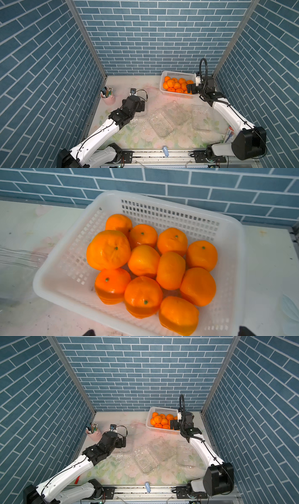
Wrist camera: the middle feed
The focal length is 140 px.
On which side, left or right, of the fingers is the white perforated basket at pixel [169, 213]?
right
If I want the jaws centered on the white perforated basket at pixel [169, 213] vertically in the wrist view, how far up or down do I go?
0.9 centimetres up
